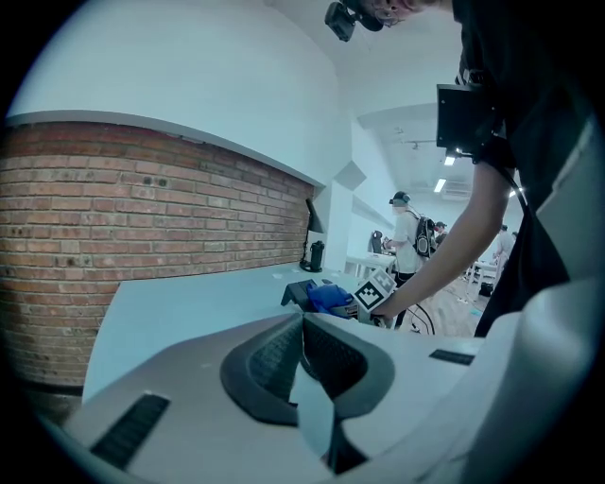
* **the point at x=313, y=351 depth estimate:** 9 cm
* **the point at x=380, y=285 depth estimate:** 29 cm
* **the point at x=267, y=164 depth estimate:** 79 cm
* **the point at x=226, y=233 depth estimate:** 73 cm
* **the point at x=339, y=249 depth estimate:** 128 cm
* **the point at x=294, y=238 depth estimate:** 113 cm
